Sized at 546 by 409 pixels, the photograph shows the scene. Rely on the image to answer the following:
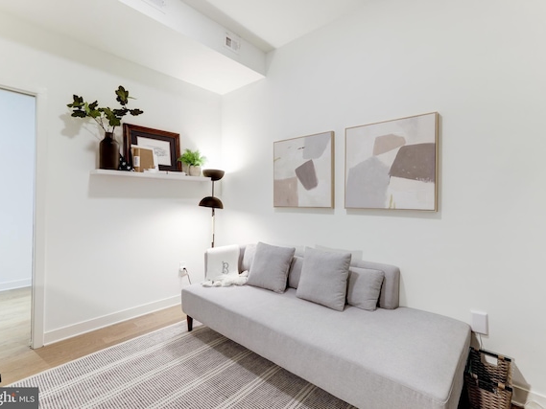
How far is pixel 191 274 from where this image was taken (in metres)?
3.37

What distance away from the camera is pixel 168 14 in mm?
2235

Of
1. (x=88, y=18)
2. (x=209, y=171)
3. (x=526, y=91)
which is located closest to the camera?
(x=526, y=91)

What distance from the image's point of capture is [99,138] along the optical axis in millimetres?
2632

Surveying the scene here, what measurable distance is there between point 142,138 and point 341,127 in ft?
6.65

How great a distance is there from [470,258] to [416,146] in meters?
0.86

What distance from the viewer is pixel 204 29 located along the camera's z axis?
248cm

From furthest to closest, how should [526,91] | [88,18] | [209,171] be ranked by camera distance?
[209,171] > [88,18] > [526,91]

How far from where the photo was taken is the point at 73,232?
249cm

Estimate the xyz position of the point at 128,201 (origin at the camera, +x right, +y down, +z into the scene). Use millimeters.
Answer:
(-1483, -30, 2835)

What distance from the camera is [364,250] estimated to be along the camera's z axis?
230 centimetres

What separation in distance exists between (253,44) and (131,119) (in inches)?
58.9

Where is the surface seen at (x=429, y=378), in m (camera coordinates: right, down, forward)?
(0.73, 0.81, 1.25)

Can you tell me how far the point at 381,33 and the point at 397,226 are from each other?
157 cm

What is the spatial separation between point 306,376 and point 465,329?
105cm

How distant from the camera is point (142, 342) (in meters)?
2.37

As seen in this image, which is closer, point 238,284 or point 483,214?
point 483,214

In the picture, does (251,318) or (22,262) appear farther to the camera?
(22,262)

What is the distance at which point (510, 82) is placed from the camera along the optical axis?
1659mm

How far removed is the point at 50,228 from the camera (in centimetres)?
235

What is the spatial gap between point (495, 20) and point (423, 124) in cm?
72

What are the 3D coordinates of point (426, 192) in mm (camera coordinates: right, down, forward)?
(1109, -90, 1940)
